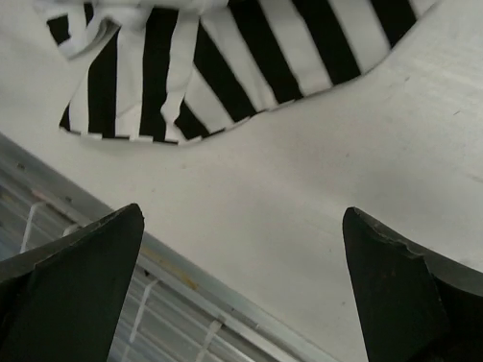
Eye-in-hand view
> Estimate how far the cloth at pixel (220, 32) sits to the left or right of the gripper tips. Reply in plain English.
For the cloth: 1.8 cm left.
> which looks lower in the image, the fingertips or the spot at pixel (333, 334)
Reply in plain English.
In the image, the spot at pixel (333, 334) appears lower than the fingertips.
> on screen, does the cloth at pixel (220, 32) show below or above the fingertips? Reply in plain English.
The cloth at pixel (220, 32) appears above the fingertips in the picture.
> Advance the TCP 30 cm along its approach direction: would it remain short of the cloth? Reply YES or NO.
NO
